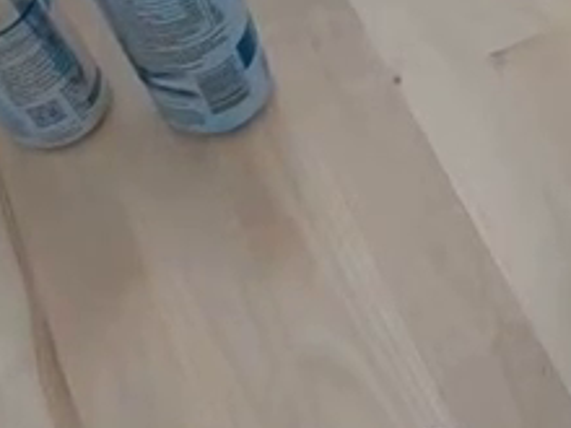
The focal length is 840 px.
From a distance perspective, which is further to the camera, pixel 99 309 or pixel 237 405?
pixel 99 309

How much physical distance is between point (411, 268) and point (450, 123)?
77 mm

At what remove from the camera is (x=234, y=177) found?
40.6 cm

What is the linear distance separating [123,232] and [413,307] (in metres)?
0.138

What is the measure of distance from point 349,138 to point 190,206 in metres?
0.079

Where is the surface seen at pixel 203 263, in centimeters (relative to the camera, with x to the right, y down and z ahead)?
(-3.5, 2.3, 38.7)

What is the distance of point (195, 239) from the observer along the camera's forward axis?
0.393 metres

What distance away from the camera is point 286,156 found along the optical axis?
1.332ft

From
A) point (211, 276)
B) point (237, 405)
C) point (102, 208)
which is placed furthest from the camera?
point (102, 208)

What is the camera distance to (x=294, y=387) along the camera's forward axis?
349 mm

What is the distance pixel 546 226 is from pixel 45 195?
0.231 m

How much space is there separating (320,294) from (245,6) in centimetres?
12.9

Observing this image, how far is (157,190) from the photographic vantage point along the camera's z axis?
41.1 cm

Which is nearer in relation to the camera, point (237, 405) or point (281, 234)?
point (237, 405)

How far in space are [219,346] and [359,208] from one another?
0.087 meters

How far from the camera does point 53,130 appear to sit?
425mm

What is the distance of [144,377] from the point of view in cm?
36.6

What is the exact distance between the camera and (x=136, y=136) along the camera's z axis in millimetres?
429

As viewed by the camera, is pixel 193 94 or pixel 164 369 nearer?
pixel 164 369

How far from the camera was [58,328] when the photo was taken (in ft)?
1.265

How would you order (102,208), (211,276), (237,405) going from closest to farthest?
1. (237,405)
2. (211,276)
3. (102,208)

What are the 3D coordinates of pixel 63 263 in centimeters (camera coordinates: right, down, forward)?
(-9.6, 2.3, 40.1)

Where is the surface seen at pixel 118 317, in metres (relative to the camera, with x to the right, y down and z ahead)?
(-0.070, 0.046, 0.382)
